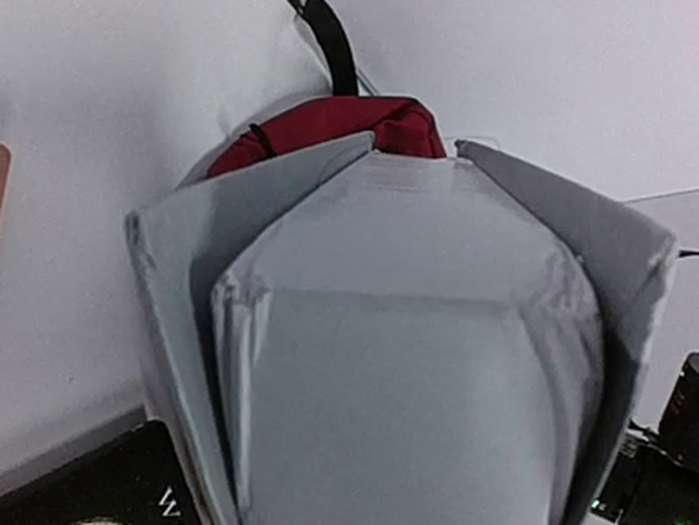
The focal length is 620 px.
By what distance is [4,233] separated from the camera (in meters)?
0.25

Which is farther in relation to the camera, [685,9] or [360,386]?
[685,9]

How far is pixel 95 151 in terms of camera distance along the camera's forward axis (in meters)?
0.31

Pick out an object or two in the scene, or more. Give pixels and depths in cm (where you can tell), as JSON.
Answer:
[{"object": "bag", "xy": [327, 131]}, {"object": "grey book", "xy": [382, 440], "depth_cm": 6.2}]

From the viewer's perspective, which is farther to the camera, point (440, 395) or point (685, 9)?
point (685, 9)

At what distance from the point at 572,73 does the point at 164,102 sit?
0.48 meters

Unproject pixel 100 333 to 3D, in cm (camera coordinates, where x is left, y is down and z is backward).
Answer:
(12.5, 3.3, -29.2)

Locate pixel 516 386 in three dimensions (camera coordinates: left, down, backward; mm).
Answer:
(-17, 12, -60)

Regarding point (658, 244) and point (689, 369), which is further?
point (689, 369)

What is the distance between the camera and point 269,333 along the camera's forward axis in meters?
0.06

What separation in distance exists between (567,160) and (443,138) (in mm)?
179

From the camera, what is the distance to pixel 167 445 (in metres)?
0.29

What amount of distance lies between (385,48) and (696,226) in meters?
0.53

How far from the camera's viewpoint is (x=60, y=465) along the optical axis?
252mm

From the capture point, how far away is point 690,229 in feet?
2.66

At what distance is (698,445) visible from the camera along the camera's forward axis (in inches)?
11.59

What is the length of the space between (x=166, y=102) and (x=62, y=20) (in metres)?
0.09

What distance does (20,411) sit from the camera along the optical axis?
242 mm
